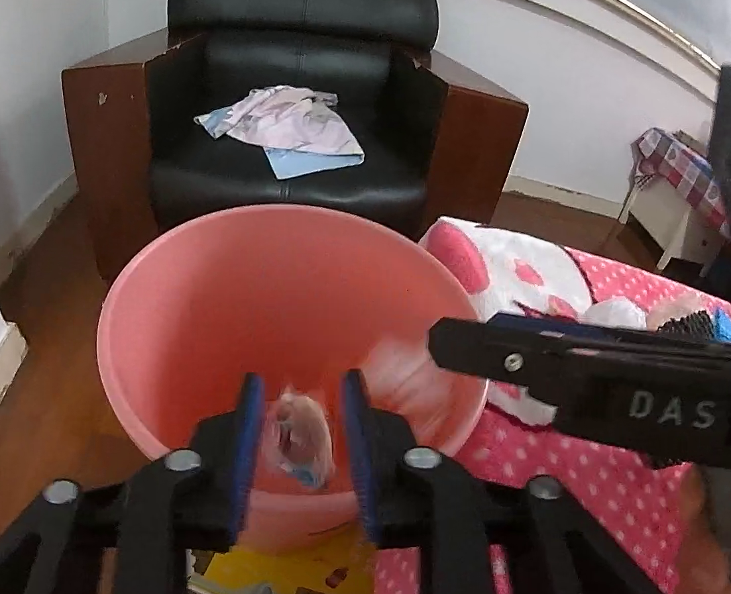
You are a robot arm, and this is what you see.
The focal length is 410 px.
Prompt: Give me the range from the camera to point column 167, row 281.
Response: 24.9 centimeters

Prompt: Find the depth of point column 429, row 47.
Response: 106.8 centimeters

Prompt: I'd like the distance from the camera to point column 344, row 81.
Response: 103.1 centimeters

